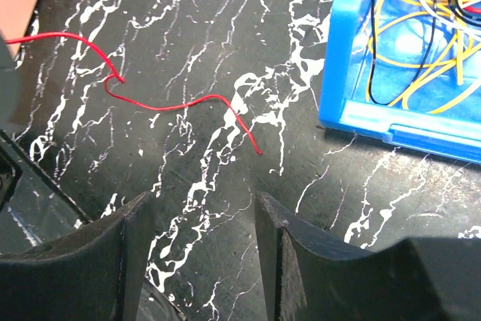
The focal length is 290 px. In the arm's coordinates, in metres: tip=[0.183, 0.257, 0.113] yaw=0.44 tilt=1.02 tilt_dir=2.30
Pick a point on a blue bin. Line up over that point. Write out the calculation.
Blue bin: at (457, 134)
Spot straight below the gripper: (259, 193)
Gap right in the image ≈ 0.121 m
Gap up in the image ≈ 0.031 m
Image right, in the arm's axes = (cos(yaw), sin(yaw)) = (cos(0.44), sin(0.44)) = (0.905, 0.426)
Image up, in the arm's axes = (-sin(yaw), cos(yaw)) = (-0.426, 0.905)
Move = gap right * image right + gap up * image up = 0.121 * (0.905, 0.426) + 0.031 * (-0.426, 0.905) = (0.096, 0.080) m
Goal = tip + move = (0.183, 0.257) + (0.096, 0.080) = (0.279, 0.337) m
Length of the move = sqrt(0.096^2 + 0.080^2) = 0.125 m
Lined up already (within 0.02 m)? 0.125 >= 0.02, so no
